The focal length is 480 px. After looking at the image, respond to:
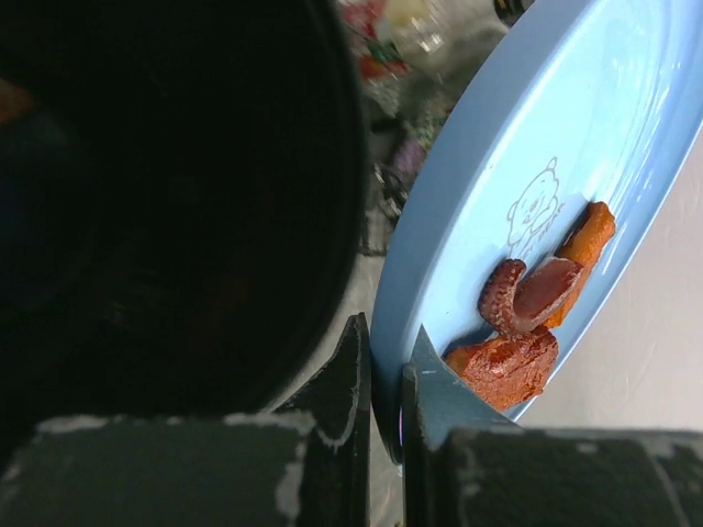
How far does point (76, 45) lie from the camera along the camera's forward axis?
0.920 feet

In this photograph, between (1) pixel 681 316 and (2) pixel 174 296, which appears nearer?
(2) pixel 174 296

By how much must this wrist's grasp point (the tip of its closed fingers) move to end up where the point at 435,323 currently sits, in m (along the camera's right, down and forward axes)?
(0.016, 0.001, 0.009)

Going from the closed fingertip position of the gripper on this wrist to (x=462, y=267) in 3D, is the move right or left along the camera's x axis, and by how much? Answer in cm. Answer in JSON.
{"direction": "right", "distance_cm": 2.5}

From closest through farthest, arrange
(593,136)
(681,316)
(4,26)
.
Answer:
(593,136) < (4,26) < (681,316)

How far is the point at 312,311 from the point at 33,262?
0.247 meters

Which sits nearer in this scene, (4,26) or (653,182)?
(653,182)

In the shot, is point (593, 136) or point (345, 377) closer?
point (345, 377)

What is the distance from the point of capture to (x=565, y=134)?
0.518ft

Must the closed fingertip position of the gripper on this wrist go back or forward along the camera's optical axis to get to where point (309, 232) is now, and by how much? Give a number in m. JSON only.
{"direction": "forward", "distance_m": 0.089}

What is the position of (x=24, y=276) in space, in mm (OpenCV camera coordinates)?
(-226, 9, 350)

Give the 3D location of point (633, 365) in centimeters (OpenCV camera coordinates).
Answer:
(46.0, 16.6, 73.3)

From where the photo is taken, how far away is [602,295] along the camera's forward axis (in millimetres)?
242

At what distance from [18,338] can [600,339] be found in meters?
0.778

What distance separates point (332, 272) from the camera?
0.223 m

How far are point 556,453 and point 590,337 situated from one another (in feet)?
2.803

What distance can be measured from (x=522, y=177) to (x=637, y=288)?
70.5 cm

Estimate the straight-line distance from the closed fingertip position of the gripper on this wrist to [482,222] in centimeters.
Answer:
4.4

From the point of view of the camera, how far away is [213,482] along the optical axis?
0.032 metres

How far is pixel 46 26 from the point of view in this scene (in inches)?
10.79

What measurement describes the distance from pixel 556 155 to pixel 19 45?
0.989ft

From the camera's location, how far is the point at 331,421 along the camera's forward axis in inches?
2.80

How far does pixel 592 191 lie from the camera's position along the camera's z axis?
0.202m

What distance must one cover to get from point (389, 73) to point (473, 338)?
0.941 ft

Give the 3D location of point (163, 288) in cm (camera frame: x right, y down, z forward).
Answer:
(-11.4, 1.5, 30.2)

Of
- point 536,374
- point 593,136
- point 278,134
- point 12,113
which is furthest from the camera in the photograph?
point 12,113

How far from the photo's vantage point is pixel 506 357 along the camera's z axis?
18.9cm
